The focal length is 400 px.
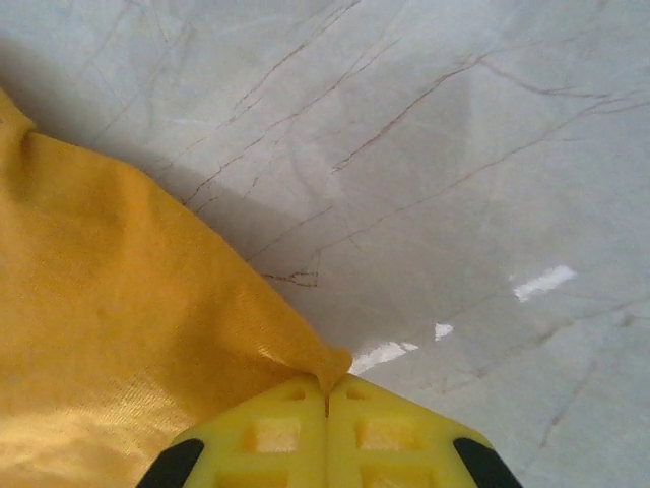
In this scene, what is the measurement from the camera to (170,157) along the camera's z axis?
10.3 centimetres

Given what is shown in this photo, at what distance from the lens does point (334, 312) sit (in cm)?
10.8

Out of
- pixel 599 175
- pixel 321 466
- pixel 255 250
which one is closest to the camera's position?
pixel 321 466

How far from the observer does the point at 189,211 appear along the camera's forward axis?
0.332 feet

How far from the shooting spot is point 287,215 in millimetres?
102

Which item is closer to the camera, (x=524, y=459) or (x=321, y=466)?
(x=321, y=466)

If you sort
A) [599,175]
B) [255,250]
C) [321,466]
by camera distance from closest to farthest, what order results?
[321,466]
[599,175]
[255,250]

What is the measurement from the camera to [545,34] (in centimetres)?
8.0

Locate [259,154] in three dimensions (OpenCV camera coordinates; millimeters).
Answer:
(-15, -22, 98)

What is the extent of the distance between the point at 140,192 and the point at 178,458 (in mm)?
65

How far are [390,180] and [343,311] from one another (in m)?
0.037

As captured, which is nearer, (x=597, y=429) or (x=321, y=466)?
(x=321, y=466)

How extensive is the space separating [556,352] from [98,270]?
4.73 inches

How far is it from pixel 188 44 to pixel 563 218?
0.096m

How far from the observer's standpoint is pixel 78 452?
0.393 feet

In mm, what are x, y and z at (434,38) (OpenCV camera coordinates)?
(24, -44, 84)

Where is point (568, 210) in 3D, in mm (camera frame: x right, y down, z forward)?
(56, -8, 90)

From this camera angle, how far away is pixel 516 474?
113 millimetres

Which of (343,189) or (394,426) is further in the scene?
(343,189)

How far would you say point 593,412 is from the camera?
103 millimetres

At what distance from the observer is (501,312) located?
0.326 feet

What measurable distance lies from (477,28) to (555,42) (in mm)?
16
